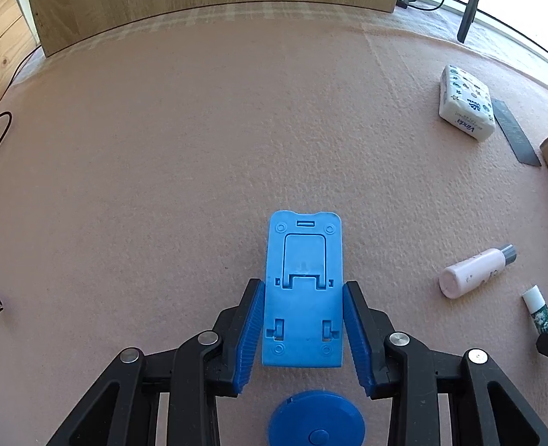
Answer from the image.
The light-blue folding phone stand near (302, 268) is at a depth of 12.6 centimeters.
The z-distance from the camera to the blue round disc near (316, 430) is 10.5 centimeters.
The depth at point (171, 187) is 16.7 centimeters.
From the lens, point (197, 237) is about 15.5 centimeters away.
